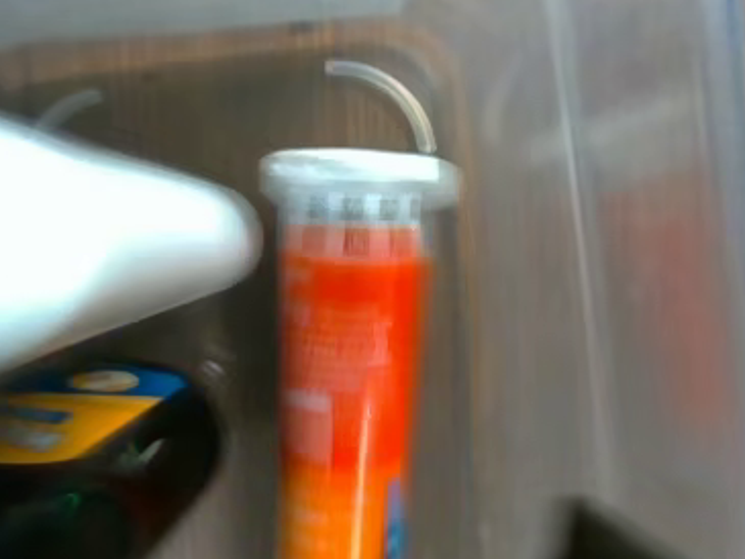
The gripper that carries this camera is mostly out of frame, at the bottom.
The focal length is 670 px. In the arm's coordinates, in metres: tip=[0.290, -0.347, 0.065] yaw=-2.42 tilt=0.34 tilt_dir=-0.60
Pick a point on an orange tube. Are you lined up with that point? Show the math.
Orange tube: at (356, 266)
Going straight down, the gripper lands at: (348, 453)
Offset right in the image ≈ 0.001 m
Offset up in the image ≈ 0.036 m
Image right, in the arm's axes = (cos(yaw), sin(yaw)) = (cos(-2.42), sin(-2.42)) = (-0.751, -0.661)
Image up, in the arm's axes = (-sin(yaw), cos(yaw)) = (0.661, -0.751)
Move = offset right × image right + offset up × image up = 0.001 × (-0.751, -0.661) + 0.036 × (0.661, -0.751) = (0.023, -0.028) m
Goal = tip + move = (0.290, -0.347) + (0.023, -0.028) = (0.313, -0.375) m
Distance to move = √(0.023² + (-0.028)²) = 0.036 m
Lined up (within 0.02 m)? 0.036 ≥ 0.02, so no
